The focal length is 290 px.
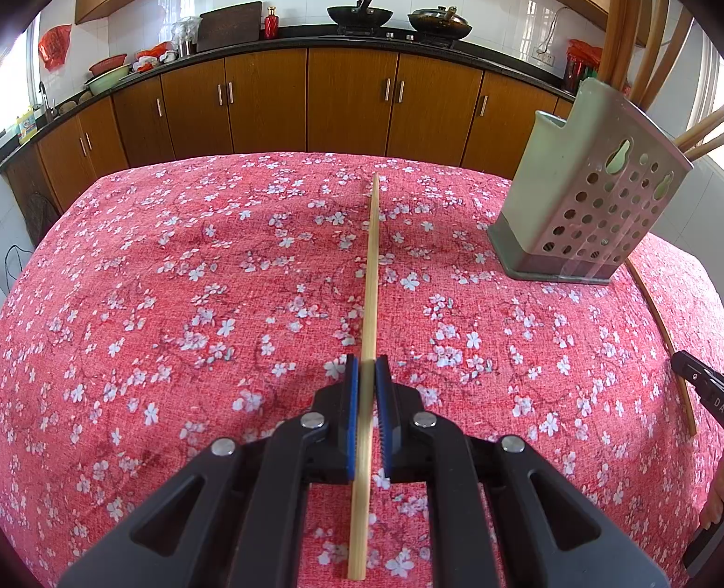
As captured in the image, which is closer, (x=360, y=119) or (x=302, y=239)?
(x=302, y=239)

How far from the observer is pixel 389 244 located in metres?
0.190

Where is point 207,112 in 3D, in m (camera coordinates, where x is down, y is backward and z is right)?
(-0.891, -1.053, -0.757)

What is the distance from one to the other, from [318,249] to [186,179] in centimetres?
18.1

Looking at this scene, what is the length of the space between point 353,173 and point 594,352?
24.7 cm

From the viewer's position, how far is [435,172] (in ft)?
0.875

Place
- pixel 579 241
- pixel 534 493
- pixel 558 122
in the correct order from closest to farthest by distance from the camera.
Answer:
pixel 534 493
pixel 558 122
pixel 579 241

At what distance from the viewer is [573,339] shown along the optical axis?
0.151m

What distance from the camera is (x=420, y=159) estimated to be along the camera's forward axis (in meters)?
1.299

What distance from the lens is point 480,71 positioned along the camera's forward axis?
0.906 m

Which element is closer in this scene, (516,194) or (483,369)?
(483,369)

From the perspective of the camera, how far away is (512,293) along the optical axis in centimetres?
17.2

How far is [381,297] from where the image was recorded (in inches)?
6.36

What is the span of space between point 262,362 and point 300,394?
0.025 m

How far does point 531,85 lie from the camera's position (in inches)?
35.50

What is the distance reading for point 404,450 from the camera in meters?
0.067

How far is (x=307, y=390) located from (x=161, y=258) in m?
0.142

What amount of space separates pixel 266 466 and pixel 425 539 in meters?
0.082

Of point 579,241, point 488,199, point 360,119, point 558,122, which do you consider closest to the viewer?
point 558,122

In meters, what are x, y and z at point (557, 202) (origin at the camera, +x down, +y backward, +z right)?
(-0.054, -0.135, 0.115)

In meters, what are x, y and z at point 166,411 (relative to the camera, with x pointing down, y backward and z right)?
(0.056, -0.105, -0.093)

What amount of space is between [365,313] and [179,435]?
0.108 metres

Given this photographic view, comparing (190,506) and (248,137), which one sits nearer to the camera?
(190,506)
